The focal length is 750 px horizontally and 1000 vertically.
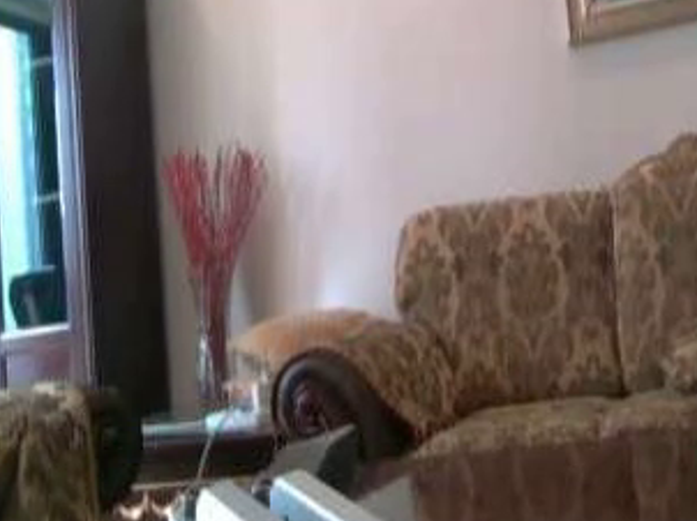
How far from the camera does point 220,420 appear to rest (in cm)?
233.5

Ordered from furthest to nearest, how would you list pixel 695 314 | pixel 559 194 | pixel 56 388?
pixel 559 194
pixel 695 314
pixel 56 388

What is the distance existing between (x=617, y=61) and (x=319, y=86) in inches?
46.61

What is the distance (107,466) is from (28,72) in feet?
5.849

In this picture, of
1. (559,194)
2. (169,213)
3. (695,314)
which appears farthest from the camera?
(169,213)

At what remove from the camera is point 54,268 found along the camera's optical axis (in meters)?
3.104

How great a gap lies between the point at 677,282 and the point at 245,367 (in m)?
1.441

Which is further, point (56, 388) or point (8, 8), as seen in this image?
point (8, 8)

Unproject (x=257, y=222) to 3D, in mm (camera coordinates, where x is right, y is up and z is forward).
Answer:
(-353, 123, 3180)

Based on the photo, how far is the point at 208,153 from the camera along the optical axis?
327.8cm

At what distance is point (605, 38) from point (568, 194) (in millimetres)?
518

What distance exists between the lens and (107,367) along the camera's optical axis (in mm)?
2997

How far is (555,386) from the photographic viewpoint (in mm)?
2280

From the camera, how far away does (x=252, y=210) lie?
3.168 metres

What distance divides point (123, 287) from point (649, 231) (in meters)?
2.028

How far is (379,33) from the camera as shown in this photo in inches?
116.15

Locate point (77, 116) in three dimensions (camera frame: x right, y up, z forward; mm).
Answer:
(-987, 413, 3023)

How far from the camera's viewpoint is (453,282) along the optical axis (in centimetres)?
249.1

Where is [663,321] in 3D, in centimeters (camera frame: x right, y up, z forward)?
(95.9, -14.3, 216.7)

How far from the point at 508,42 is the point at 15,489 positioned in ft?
6.239

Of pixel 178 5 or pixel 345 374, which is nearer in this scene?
pixel 345 374

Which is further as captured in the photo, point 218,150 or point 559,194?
point 218,150

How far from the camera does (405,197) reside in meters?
2.904
